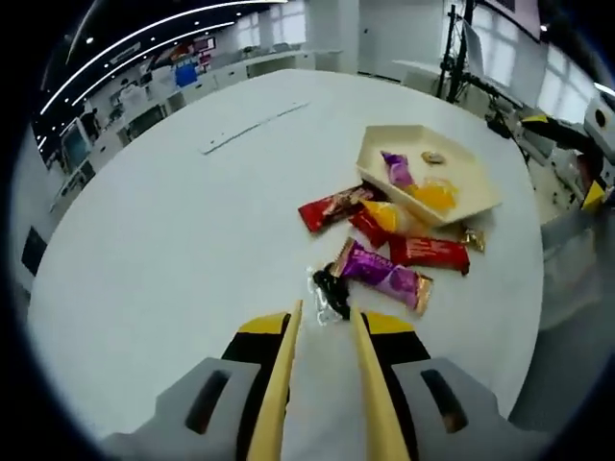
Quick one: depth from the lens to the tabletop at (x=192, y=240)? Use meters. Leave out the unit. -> 0.203
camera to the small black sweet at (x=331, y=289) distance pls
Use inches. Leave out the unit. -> 6.3
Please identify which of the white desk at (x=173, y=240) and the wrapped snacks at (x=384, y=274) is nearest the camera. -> wrapped snacks
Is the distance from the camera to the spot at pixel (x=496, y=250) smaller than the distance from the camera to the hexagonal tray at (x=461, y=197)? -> Yes
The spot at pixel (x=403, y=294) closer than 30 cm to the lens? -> Yes
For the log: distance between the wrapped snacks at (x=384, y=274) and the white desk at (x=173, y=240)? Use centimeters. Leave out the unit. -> 24.3
